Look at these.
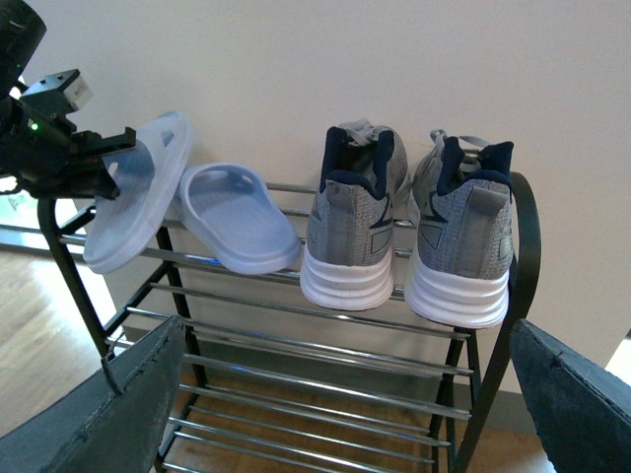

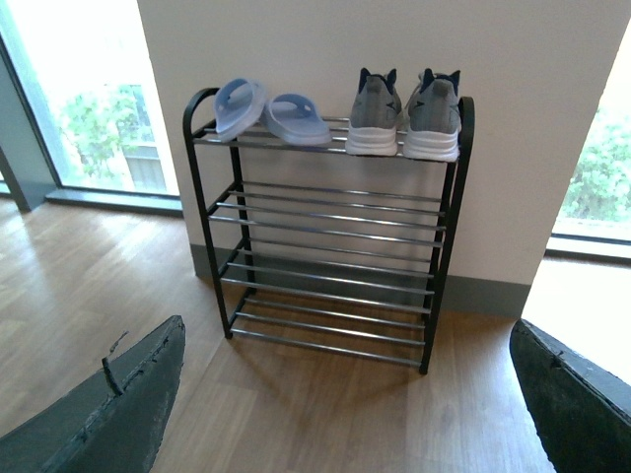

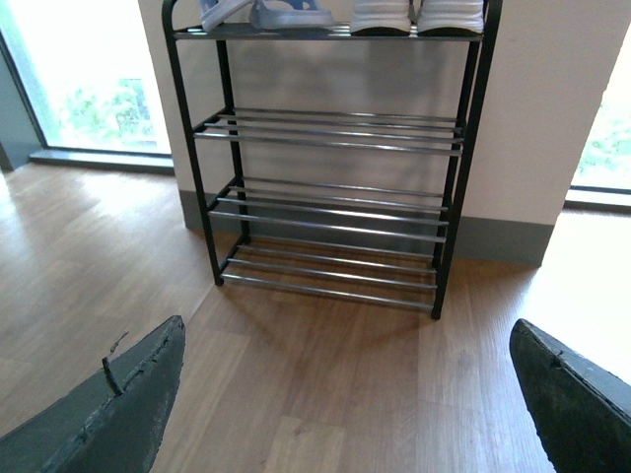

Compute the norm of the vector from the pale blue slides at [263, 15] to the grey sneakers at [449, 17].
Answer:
around 27.5 centimetres
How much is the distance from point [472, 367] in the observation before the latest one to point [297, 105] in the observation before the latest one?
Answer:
around 70.0 centimetres
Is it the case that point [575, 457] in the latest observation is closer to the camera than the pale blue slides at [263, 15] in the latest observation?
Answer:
yes
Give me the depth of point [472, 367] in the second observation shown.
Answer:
around 91.0 centimetres
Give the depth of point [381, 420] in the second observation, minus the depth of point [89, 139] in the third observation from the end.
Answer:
43.0 centimetres
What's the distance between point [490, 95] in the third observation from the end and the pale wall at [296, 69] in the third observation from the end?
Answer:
around 23.5 centimetres
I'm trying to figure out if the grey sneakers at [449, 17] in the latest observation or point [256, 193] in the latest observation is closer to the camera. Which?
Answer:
the grey sneakers at [449, 17] in the latest observation
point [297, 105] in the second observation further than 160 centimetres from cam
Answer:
no
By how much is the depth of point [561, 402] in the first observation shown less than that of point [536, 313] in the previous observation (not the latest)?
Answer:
96.9 centimetres
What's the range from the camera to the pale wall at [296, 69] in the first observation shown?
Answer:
around 49.0 centimetres
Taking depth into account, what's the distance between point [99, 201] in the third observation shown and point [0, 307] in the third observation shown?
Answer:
around 50.8 centimetres
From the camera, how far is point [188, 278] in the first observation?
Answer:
around 74.6 centimetres
